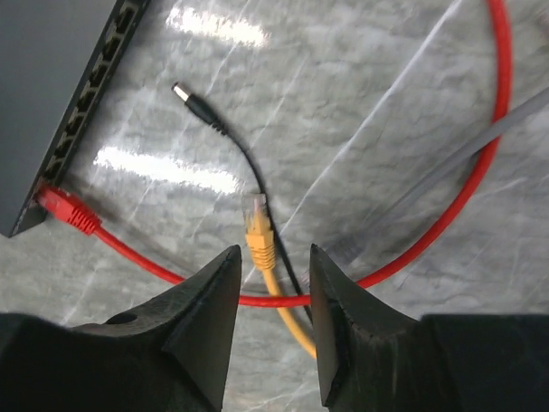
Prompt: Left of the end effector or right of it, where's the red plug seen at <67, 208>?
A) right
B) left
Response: B

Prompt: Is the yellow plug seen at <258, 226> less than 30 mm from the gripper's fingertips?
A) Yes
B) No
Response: B

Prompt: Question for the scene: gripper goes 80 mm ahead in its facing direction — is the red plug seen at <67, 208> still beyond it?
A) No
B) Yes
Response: A

